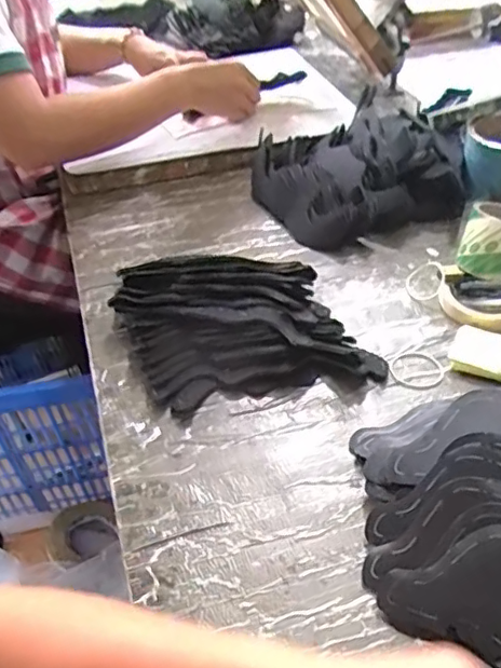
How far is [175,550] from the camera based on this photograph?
0.44 metres

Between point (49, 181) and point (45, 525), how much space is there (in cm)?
51.9

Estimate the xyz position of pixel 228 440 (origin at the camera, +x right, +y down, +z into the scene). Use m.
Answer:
(-0.019, 0.093, 0.523)

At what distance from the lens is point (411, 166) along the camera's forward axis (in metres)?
0.73

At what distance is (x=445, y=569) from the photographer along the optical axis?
0.40m

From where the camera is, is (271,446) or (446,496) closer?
(446,496)

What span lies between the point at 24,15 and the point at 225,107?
10.90 inches

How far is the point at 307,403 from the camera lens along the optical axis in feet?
1.81

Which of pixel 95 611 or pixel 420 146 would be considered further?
pixel 420 146

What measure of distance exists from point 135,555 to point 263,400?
180 millimetres

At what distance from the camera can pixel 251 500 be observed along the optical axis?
0.48 metres

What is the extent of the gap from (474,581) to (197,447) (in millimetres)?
243

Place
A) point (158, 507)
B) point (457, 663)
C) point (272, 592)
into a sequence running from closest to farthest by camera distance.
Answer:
1. point (457, 663)
2. point (272, 592)
3. point (158, 507)

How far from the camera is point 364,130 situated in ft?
2.63

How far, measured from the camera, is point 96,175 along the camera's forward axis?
32.97 inches

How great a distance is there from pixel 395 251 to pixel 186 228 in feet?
0.84

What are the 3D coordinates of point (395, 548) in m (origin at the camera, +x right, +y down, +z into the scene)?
(0.103, 0.152, 0.417)

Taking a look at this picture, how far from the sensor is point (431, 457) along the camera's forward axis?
44.5 centimetres

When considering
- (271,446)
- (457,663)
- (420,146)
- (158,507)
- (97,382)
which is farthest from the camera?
(420,146)

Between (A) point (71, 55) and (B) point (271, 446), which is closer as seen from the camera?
(B) point (271, 446)

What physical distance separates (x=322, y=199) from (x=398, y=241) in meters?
0.10

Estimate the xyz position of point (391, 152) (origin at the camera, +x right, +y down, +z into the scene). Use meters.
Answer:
(0.169, -0.215, 0.746)

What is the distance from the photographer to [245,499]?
47.6 centimetres
